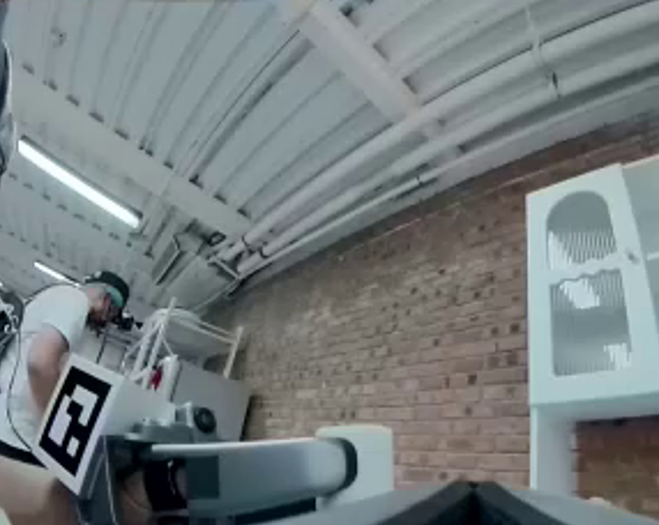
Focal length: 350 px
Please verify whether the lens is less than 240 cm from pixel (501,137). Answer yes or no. yes
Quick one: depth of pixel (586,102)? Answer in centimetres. 122.8 cm
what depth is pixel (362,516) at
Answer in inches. 3.1 in
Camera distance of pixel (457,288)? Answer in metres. 1.514 m
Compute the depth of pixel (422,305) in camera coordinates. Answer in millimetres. 1653 mm
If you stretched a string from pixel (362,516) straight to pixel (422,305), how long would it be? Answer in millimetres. 1639 mm
